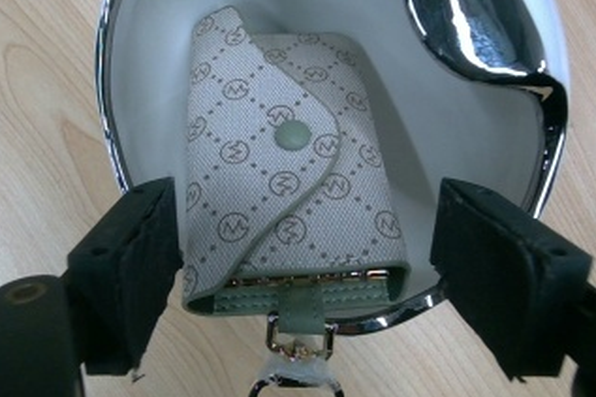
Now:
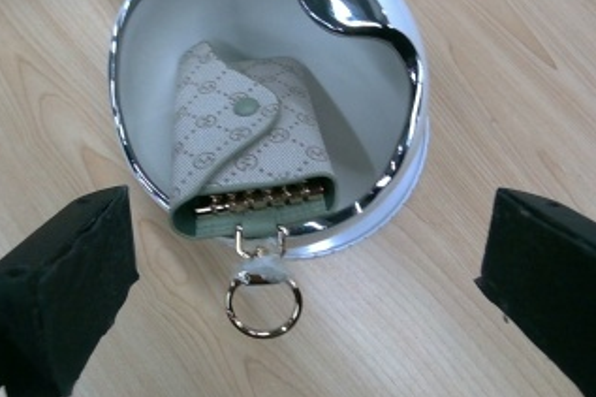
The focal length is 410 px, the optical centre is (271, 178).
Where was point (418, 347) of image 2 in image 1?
[439, 377]
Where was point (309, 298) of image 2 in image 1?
hidden
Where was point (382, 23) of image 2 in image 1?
[534, 68]
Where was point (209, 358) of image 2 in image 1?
[211, 378]
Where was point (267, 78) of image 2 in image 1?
[316, 72]
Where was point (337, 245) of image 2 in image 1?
hidden
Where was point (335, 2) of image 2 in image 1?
[467, 25]
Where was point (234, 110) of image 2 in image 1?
[274, 137]
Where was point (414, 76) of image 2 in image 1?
[553, 141]
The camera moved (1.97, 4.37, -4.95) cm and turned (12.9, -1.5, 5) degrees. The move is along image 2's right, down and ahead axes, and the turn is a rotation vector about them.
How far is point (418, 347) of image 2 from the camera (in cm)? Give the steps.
Match in image 1: (439, 377)
Lens distortion: small
Without the rotation = (439, 377) rotated by (-12.9, 1.5, -5) degrees = (502, 491)
Shift in y = 491 - 347 = 144 px
Pixels from centre = 491 - 178 = 313 px
Depth = (focal length * move down - pixels from centre * move ahead) / shift = (410 * 4.37 - 313 * (-4.95)) / 144 = (1791.7 - (-1549.35)) / 144 = 3341.05 / 144 = 23.2 cm
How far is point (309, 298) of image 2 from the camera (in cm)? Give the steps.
Match in image 1: hidden, so can't triangulate
Estimated depth ≈ 23.1 cm
